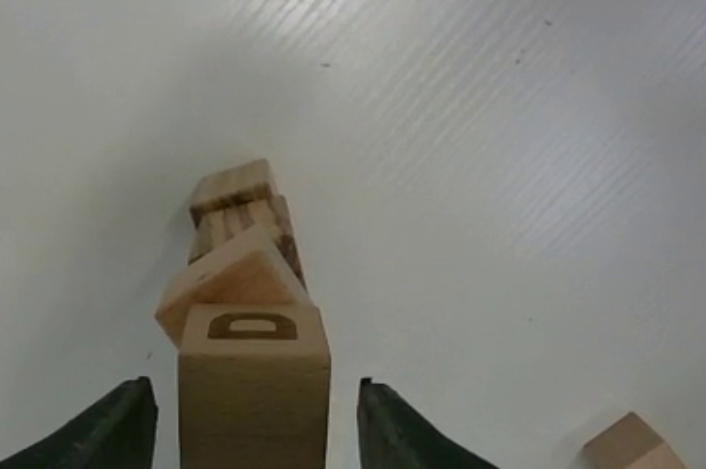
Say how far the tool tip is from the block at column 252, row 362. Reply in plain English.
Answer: The separation between the fingertips and the block at column 252, row 362 measures 0.014 metres.
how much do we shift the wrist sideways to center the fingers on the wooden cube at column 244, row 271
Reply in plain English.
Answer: With respect to the gripper tips, the lateral displacement of the wooden cube at column 244, row 271 is 0.002 metres left.
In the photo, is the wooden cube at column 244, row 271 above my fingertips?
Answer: Yes.
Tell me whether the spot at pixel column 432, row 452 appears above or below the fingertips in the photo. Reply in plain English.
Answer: In the photo, the spot at pixel column 432, row 452 is below the fingertips.
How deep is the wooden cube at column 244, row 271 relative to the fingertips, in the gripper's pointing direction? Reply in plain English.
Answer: The axial distance from the jaws to the wooden cube at column 244, row 271 is 0.029 metres.
